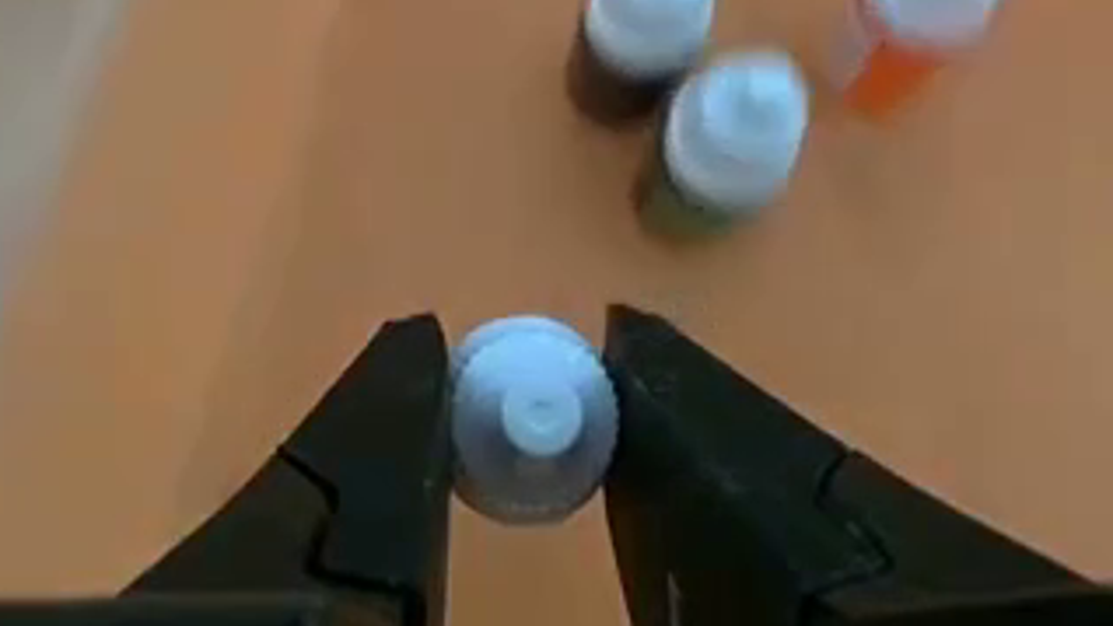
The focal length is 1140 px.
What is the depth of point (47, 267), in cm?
18.8
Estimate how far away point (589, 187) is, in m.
0.189
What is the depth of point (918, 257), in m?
0.183
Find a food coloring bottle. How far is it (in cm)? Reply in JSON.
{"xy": [526, 414], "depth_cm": 8.9}
